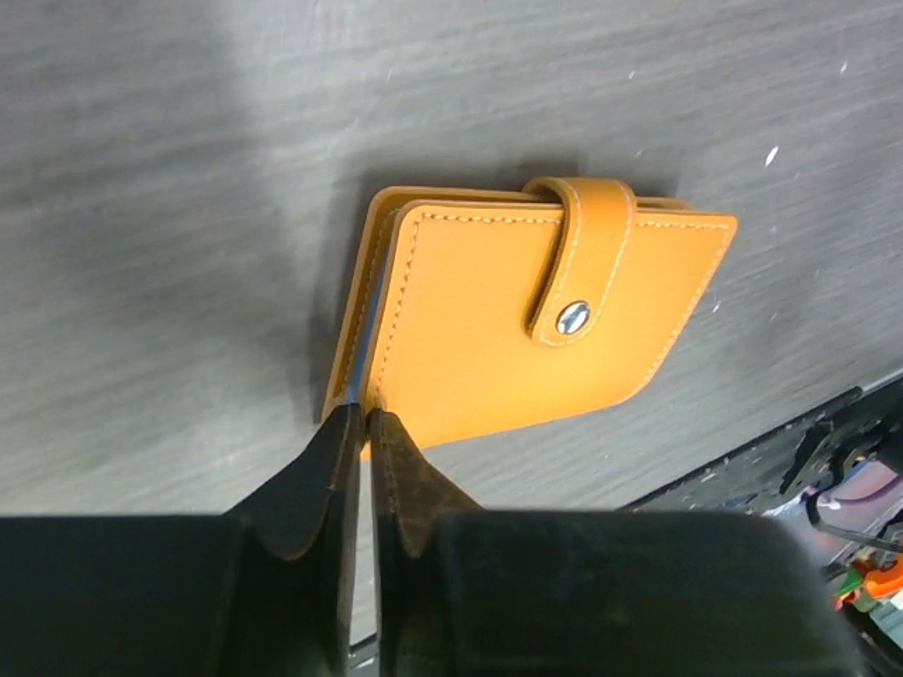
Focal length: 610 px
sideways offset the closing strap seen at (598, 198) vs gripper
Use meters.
About 0.055 m right.

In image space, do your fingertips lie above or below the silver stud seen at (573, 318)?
The fingertips appear below the silver stud seen at (573, 318) in the image.

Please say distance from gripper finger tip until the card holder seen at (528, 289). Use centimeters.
Around 5.1 cm to the card holder seen at (528, 289).

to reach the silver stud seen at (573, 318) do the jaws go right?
yes

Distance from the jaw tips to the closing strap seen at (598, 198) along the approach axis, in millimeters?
The closing strap seen at (598, 198): 31 mm.

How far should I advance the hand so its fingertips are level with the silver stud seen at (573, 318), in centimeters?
2.1 cm along the approach axis.

